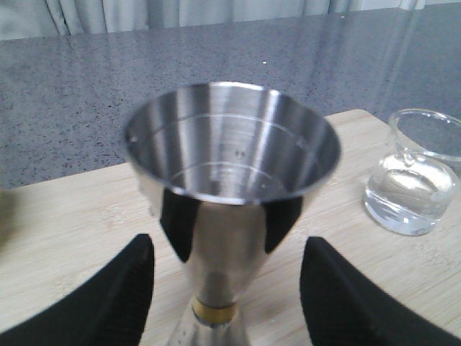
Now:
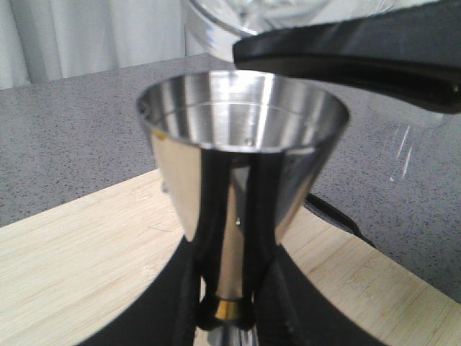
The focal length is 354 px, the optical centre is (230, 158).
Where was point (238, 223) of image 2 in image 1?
moved
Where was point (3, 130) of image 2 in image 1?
[125, 68]
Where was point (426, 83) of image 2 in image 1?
out of view
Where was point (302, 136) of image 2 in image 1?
moved
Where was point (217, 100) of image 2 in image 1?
moved
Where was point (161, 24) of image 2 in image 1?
out of view
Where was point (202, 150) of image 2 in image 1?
moved
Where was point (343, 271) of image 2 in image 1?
out of view
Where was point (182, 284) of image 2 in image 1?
on the gripper
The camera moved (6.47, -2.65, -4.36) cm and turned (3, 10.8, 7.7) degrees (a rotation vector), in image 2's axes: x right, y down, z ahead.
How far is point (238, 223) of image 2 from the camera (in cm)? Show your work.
In image 1: it moved, so can't triangulate
Depth by eye ≈ 6.9 cm
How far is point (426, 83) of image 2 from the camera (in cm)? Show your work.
In image 1: out of view, so can't triangulate
Depth by eye ≈ 10.0 cm
